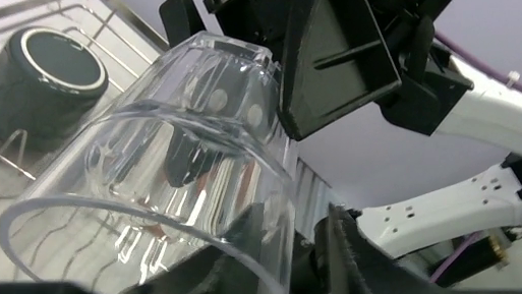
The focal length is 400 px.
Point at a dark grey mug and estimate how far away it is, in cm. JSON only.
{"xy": [50, 83], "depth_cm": 33.1}
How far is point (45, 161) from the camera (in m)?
0.402
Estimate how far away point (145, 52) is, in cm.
64.0
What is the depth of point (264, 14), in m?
0.215
